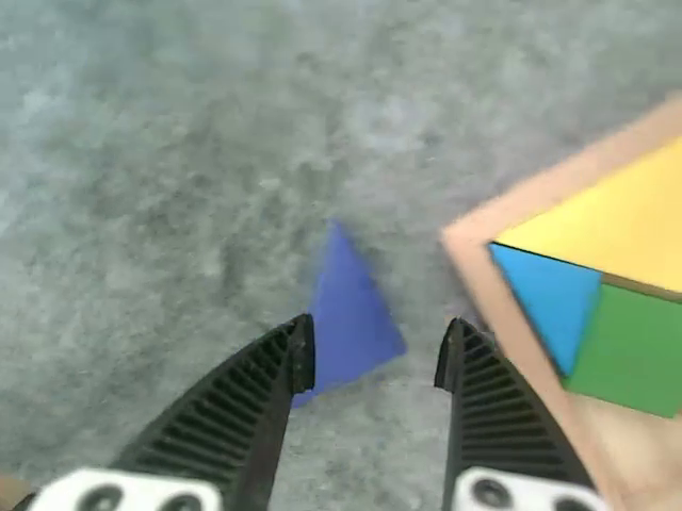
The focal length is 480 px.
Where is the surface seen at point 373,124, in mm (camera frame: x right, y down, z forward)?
(7, -43, 156)

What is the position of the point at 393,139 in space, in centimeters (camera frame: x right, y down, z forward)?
(1.3, -3.8, 15.6)

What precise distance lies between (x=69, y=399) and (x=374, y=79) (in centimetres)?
15.4

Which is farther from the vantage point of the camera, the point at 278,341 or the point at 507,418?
the point at 278,341

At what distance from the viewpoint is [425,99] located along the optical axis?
15.4cm

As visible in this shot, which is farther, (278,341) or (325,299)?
(325,299)

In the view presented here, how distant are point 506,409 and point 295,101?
11.2 cm

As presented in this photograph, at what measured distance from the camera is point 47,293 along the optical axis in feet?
0.55

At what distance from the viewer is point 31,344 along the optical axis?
17.1cm

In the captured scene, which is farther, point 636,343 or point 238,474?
point 636,343

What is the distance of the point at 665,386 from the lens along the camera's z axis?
154 millimetres

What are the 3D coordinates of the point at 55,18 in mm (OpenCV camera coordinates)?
(-97, -78, 156)

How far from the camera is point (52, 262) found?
16.6 centimetres

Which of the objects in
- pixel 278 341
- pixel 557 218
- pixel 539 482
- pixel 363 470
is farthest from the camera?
pixel 363 470

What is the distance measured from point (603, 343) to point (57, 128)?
0.19 meters

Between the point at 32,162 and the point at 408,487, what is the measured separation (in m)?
0.17

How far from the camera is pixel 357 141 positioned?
0.513ft

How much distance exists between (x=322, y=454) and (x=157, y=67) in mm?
143

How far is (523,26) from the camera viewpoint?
0.15m

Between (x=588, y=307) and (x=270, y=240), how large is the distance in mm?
105

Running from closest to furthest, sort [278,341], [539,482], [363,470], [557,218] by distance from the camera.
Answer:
1. [539,482]
2. [278,341]
3. [557,218]
4. [363,470]

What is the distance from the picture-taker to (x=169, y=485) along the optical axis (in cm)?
7.3

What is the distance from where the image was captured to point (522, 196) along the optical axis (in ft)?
0.49
